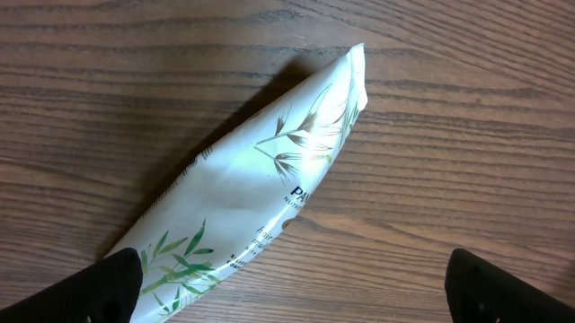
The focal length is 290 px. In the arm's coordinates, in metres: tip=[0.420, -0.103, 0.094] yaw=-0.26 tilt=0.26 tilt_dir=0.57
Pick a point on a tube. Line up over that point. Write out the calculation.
Tube: pixel (230, 203)
Going straight down, the gripper lands at: (268, 204)
Offset right in the picture ≈ -0.019 m
Offset up in the picture ≈ -0.001 m
Picture right, in the arm's axes = (cos(yaw), sin(yaw)) = (cos(-0.26), sin(-0.26)) = (0.966, -0.257)
Picture up, in the arm's axes = (-sin(yaw), cos(yaw)) = (0.257, 0.966)
Move = offset right × picture right + offset up × picture up = -0.019 × (0.966, -0.257) + (-0.001) × (0.257, 0.966) = (-0.019, 0.004) m
Goal = tip + move = (0.420, -0.103) + (-0.019, 0.004) = (0.401, -0.099) m
Distance to move = √((-0.019)² + 0.004²) = 0.019 m
Lined up already (within 0.02 m)? 0.019 < 0.02, so yes
